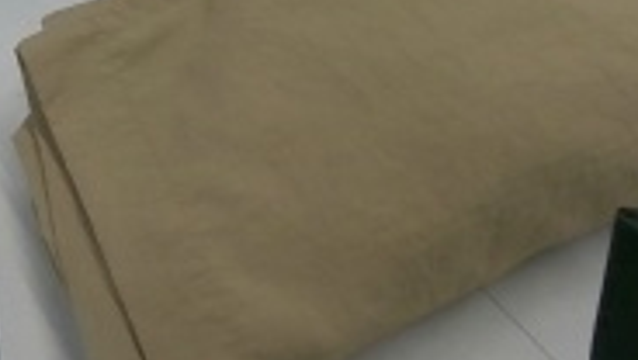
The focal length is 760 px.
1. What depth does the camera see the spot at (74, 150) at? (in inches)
approx. 7.2 in
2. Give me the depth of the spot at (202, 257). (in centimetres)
approx. 16.5 cm
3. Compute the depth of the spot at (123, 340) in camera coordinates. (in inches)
approx. 6.3 in
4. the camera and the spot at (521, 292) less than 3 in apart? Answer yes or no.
no
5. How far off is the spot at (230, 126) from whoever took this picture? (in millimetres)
approx. 181 mm
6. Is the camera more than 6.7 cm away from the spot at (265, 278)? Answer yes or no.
yes
